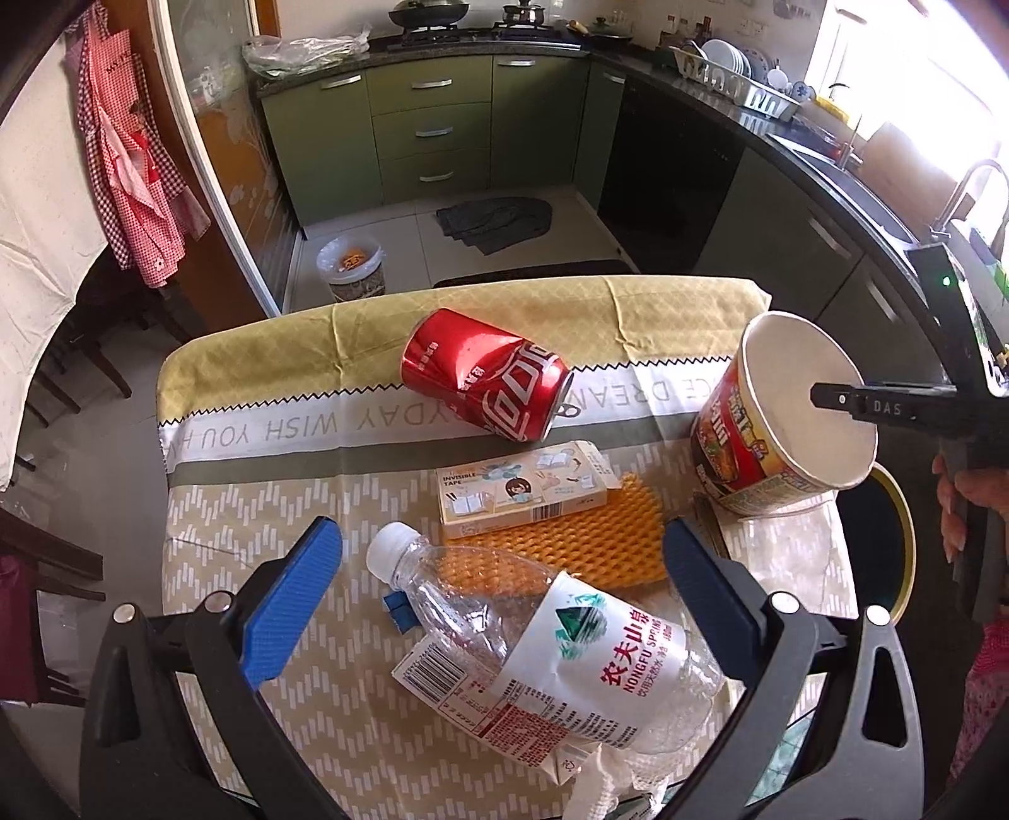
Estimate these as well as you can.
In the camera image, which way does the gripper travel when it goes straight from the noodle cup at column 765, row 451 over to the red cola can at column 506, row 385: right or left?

left

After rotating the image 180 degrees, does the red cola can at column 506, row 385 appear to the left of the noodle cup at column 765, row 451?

no

